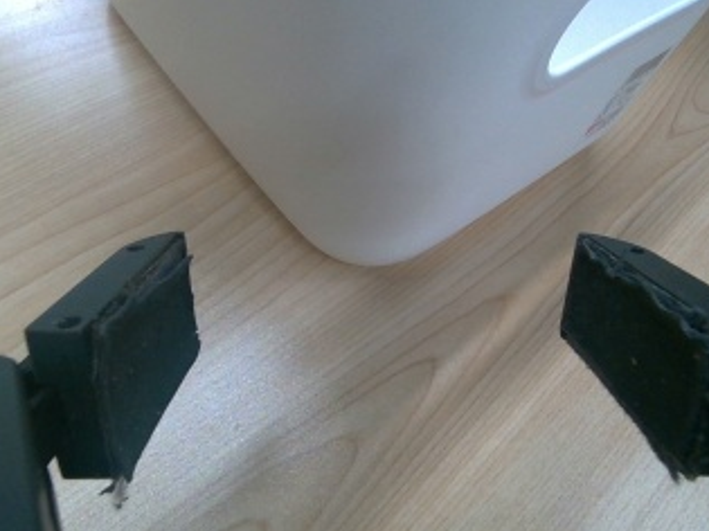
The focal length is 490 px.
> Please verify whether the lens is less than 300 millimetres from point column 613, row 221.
yep
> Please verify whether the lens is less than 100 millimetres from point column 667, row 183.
nope
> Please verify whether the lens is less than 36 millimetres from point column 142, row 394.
nope
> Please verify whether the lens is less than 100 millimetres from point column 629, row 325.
yep
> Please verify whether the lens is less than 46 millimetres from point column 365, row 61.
nope
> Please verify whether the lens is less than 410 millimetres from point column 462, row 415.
yep
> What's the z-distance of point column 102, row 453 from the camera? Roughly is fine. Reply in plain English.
Looks like 73 millimetres.
